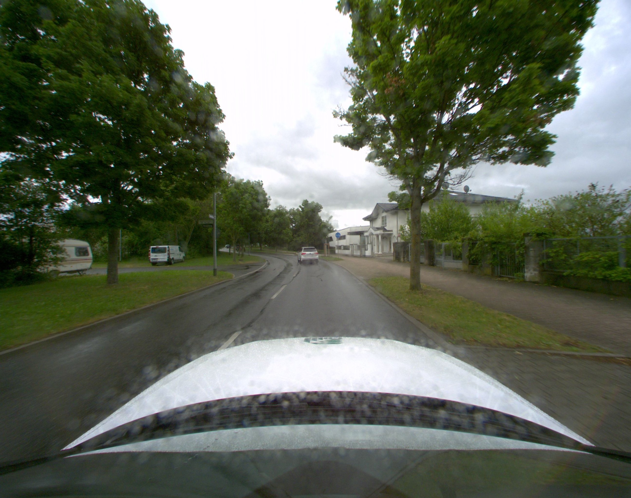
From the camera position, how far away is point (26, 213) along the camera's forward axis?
1018cm

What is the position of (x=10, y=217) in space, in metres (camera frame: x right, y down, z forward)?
(-14.00, -1.35, 10.70)

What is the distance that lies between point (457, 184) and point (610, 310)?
4.09 m

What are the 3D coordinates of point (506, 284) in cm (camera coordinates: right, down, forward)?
(625, 120, 789)

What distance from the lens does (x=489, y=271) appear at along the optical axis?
32.4 feet

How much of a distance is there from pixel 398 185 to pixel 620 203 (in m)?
6.63

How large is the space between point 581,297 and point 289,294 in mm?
7671

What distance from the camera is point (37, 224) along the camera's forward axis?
10.2 meters

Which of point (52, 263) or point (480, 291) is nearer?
point (480, 291)

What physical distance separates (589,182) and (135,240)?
37.2 m

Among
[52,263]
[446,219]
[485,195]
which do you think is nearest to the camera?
[52,263]

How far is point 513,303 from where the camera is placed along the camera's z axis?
5.41 metres

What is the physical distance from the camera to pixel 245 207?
23.7 metres

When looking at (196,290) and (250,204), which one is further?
(250,204)

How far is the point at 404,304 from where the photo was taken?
19.3ft

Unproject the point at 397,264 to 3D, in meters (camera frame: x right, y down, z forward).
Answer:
(5.28, 1.14, 16.03)

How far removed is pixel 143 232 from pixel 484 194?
35779 mm

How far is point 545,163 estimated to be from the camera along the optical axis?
498cm

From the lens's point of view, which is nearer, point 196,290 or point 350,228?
point 196,290

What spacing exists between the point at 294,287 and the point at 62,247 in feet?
40.3

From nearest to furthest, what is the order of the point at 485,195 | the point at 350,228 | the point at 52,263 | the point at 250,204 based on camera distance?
the point at 52,263
the point at 250,204
the point at 485,195
the point at 350,228

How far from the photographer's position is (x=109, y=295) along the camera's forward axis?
276 inches

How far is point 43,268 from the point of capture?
10987mm
